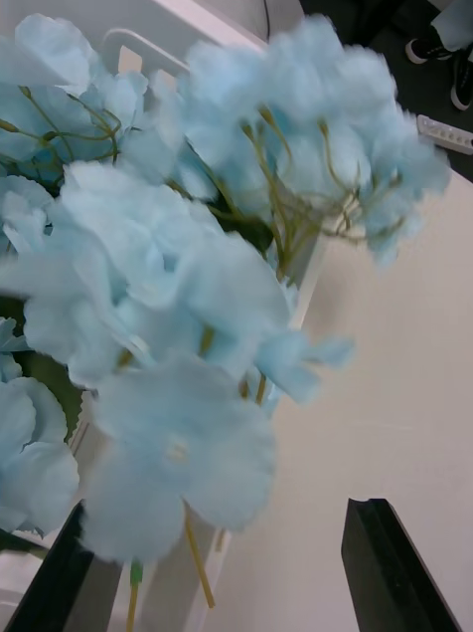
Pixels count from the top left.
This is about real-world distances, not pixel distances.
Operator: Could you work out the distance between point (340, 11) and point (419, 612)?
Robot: 1.824 metres
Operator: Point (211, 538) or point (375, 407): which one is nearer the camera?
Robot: Point (211, 538)
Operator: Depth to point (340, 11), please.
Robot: 1.422 metres
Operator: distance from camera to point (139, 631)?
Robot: 0.269 metres
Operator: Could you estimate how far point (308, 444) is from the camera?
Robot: 0.333 metres
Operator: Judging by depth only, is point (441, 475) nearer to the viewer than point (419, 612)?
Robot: No
